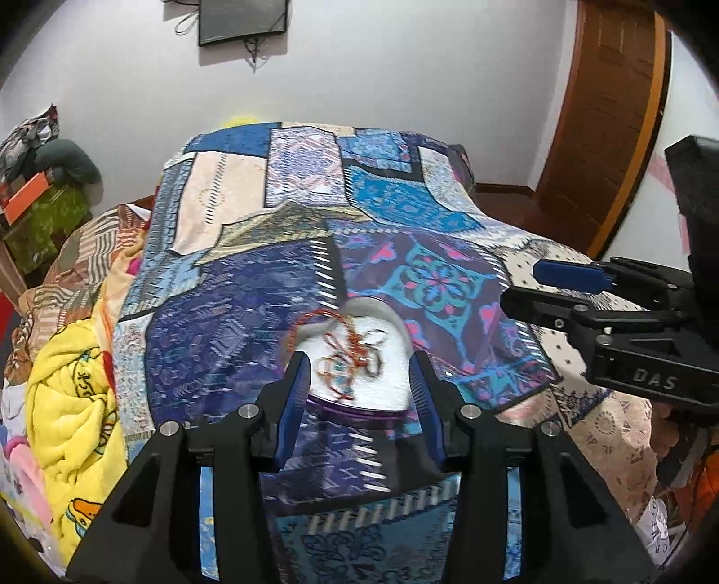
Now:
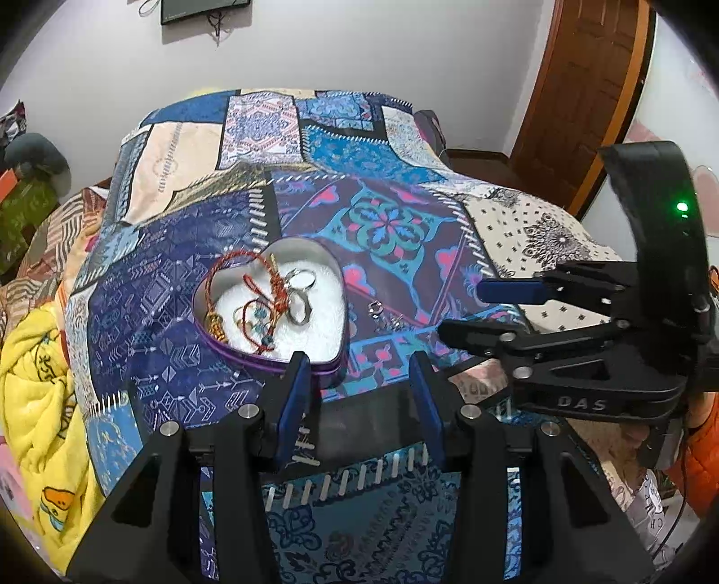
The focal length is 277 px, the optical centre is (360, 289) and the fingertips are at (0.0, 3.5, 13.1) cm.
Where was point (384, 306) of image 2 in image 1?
[437, 357]
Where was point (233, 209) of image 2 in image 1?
[299, 260]
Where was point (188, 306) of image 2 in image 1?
[264, 353]
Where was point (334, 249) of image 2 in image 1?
[395, 305]
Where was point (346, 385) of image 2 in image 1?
[407, 426]
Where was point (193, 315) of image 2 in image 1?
[272, 363]
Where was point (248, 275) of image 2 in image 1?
[329, 332]
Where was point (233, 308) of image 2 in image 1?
[313, 360]
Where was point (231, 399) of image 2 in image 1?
[308, 438]
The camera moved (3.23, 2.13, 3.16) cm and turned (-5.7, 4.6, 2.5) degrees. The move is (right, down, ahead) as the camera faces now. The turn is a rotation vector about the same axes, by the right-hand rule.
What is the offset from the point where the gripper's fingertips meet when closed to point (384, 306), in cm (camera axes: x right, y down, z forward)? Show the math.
In image 1: (437, 357)
Lens distortion: too large to triangulate
Estimated depth ≈ 20.8 cm
Right of the camera = (x - centre x) * depth / focal length = (384 - 360) * 20.8 / 277 = 1.8 cm
Down from the camera = (y - centre y) * depth / focal length = (306 - 289) * 20.8 / 277 = 1.3 cm
Offset = (right, down, depth) - fingertips = (1.8, 1.3, 20.8) - (0.0, 3.5, 13.1) = (1.8, -2.2, 7.7) cm
Between the fingers? no
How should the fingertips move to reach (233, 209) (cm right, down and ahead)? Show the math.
In image 1: (299, 260)
Lens distortion: too large to triangulate
Estimated depth ≈ 22.2 cm
Right of the camera ≈ -11.4 cm
Down from the camera ≈ -7.2 cm
Offset = (right, down, depth) - fingertips = (-11.4, -7.2, 22.2) - (0.0, 3.5, 13.1) = (-11.4, -10.7, 9.1) cm
Between the fingers? no
